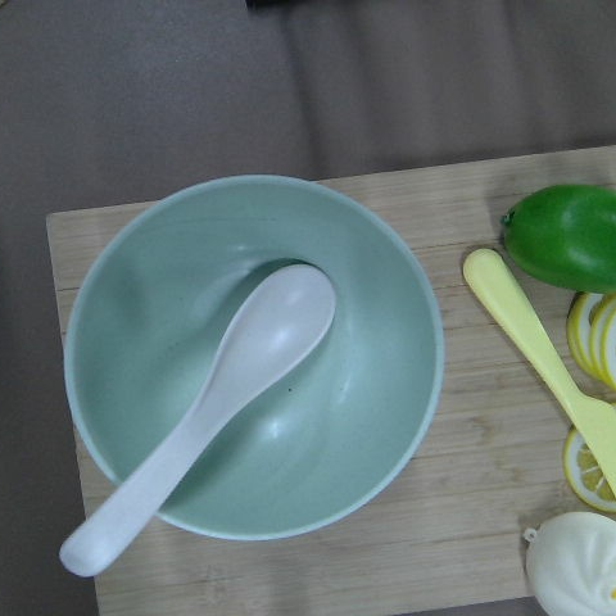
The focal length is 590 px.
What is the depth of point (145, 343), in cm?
24.5
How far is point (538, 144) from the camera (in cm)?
32.7
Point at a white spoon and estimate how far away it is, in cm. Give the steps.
Position in the image: (282, 320)
Opposite edges: (66, 568), (324, 273)
Span in pixels = √((324 − 66)² + (568 − 273)²) = 392 px
Actual span ≈ 14.9 cm
Depth = focal length × actual span / span in pixels = 590 × 14.9 / 392 = 22.4 cm
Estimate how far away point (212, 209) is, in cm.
21.2
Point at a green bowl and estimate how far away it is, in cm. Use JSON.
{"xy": [317, 445], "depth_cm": 25.6}
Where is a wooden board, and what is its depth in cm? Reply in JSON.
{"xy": [436, 542], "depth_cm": 32.3}
